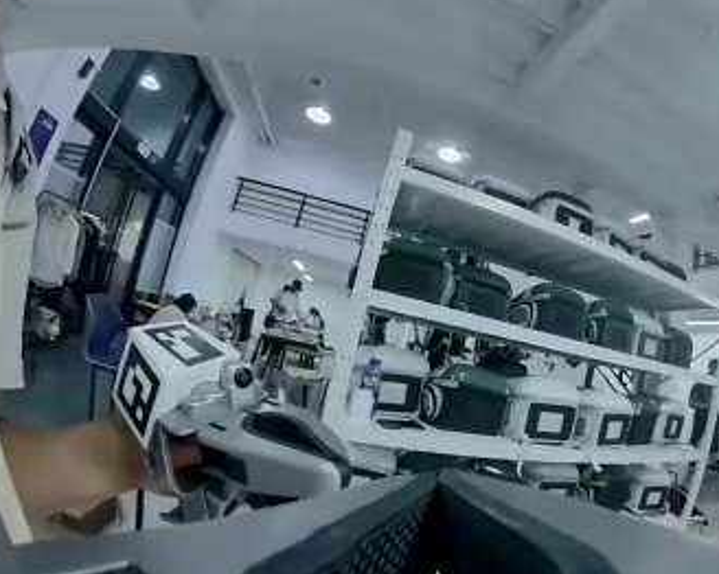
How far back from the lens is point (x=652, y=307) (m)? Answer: 1.527 meters
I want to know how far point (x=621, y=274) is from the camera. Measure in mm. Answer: 1229 millimeters
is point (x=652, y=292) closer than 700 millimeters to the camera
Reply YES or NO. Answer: NO
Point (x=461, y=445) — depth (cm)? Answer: 102.5 centimeters
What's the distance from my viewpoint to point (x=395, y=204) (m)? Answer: 1.258 meters
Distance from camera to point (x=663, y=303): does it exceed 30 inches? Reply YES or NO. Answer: YES
